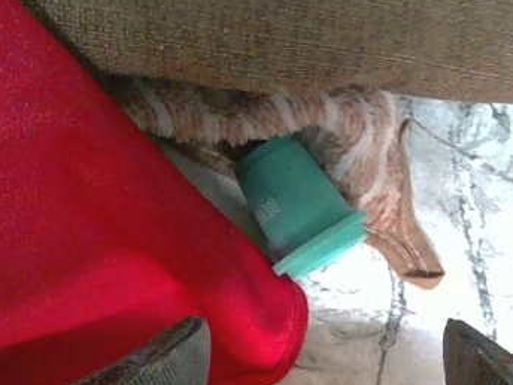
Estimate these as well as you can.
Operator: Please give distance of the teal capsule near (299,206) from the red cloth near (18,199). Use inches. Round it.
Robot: Straight line: 3 in.
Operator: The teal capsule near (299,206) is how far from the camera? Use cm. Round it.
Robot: About 19 cm from the camera.
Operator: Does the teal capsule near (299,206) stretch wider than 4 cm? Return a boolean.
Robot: False
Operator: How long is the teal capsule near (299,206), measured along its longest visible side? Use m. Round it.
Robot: Maybe 0.04 m.
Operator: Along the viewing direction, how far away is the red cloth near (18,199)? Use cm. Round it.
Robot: 13 cm, roughly.
